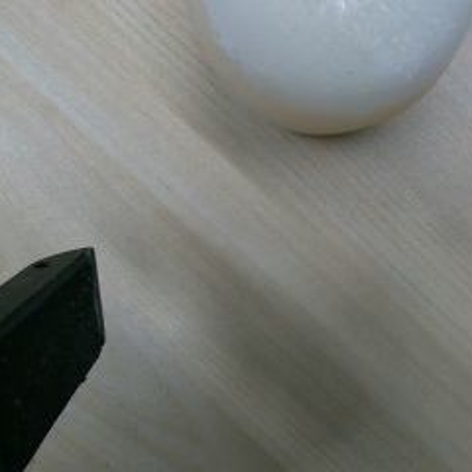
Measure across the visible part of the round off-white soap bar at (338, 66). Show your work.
Real size ≈ 5.1 cm
Edge pixels: (211, 66), (445, 66)
Size in the image = 445 - 211 = 234 px
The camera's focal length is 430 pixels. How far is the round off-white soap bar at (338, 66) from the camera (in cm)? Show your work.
Distance from the camera = focal length * real size / size in the image = 430 * 5.1 / 234 = 9.4 cm
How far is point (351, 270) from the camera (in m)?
0.13
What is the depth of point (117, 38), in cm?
12.5
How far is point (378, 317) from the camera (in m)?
0.14
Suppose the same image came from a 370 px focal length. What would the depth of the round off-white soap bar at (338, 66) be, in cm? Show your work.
Distance from the camera = focal length * real size / size in the image = 370 * 5.1 / 234 = 8.1 cm
